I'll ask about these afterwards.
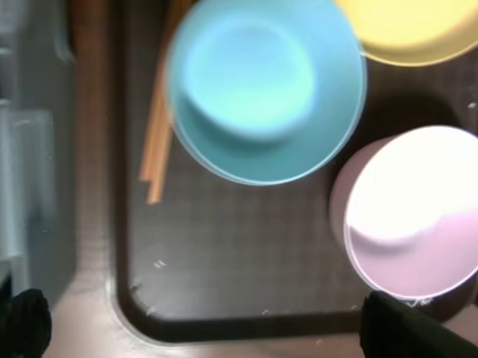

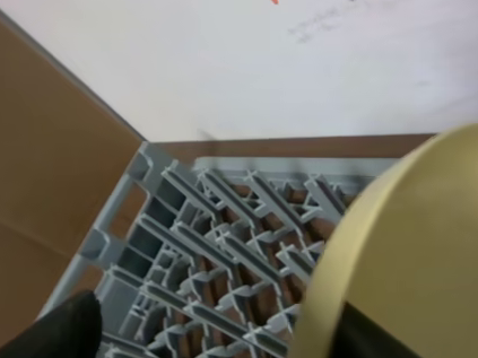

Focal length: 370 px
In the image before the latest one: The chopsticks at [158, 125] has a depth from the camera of 0.247 m.
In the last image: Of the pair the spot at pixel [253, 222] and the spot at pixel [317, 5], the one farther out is the spot at pixel [253, 222].
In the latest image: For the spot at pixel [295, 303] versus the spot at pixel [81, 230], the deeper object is the spot at pixel [81, 230].
